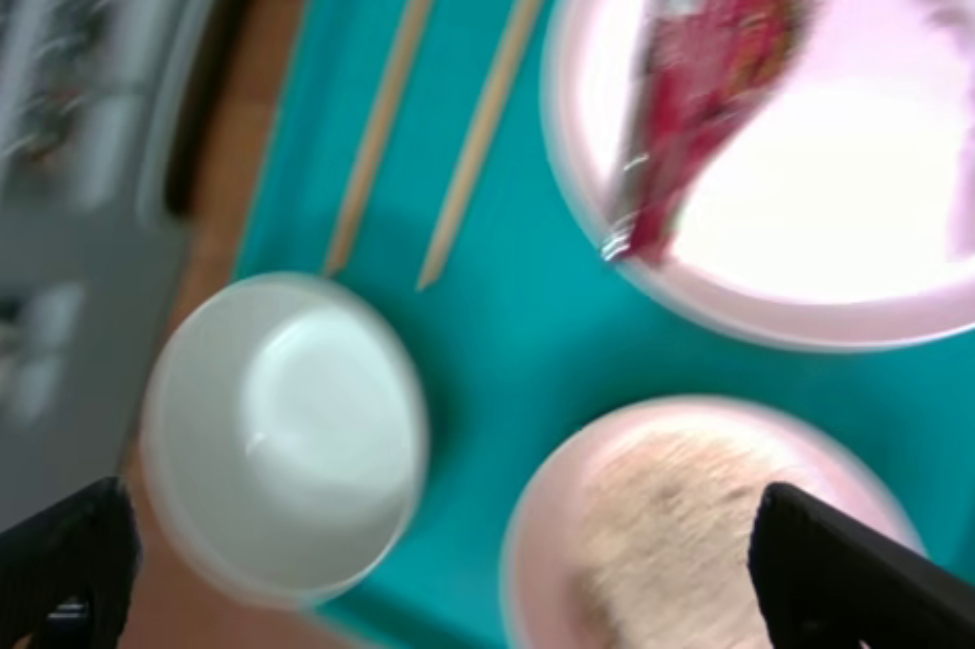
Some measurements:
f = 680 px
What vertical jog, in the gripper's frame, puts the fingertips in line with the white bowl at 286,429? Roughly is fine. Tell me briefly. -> It's 12 cm down in the gripper's frame.
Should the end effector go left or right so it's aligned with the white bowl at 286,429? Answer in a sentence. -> In this image, the white bowl at 286,429 sits on the gripper's left.
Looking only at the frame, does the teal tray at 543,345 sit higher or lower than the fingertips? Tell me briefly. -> The teal tray at 543,345 is higher in the frame.
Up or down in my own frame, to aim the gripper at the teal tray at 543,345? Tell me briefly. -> You'd move down.
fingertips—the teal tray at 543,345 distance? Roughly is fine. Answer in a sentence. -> The teal tray at 543,345 is located 18 cm from the end effector's fingertips.
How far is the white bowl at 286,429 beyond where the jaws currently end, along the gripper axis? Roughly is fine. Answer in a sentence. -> The remaining forward travel before the fingers are even with the white bowl at 286,429 is 17 cm.
